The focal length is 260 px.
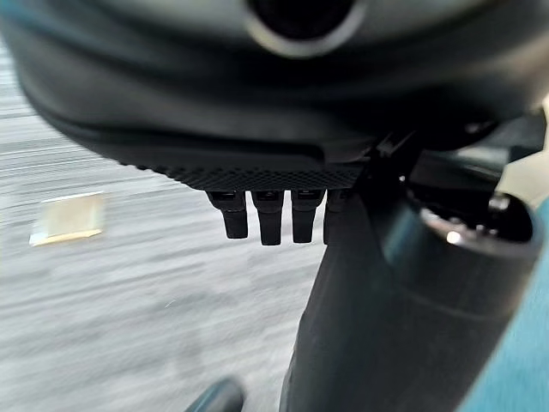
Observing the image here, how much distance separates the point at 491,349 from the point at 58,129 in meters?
0.115

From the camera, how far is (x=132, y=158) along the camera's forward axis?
6.7 cm

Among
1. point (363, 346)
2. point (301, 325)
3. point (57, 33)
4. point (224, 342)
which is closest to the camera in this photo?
point (57, 33)

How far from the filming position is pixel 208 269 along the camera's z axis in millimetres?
692

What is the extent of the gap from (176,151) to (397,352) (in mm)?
74

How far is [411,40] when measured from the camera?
4.5 centimetres

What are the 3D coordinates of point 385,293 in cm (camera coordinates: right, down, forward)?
(2.3, 1.8, 6.2)

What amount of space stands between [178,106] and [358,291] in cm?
6.1

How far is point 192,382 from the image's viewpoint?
1.835 feet

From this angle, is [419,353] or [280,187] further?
[280,187]

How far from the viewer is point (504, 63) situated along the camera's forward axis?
0.157ft

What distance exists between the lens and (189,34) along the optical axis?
1.76 inches

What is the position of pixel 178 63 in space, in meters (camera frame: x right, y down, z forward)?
(-0.020, -0.028, 0.048)

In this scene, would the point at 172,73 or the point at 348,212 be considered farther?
the point at 348,212

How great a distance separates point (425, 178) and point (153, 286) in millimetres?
722

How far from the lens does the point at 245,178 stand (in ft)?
0.271

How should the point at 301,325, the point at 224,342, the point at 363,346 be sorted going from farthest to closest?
the point at 224,342 → the point at 301,325 → the point at 363,346

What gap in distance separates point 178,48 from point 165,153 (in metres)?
0.026

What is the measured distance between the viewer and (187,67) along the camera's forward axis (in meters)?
0.049

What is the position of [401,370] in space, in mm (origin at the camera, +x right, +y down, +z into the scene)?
(29, 39, 65)

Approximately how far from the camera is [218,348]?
1.968 ft

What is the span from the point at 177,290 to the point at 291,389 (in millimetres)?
627

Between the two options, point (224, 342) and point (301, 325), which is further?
point (224, 342)
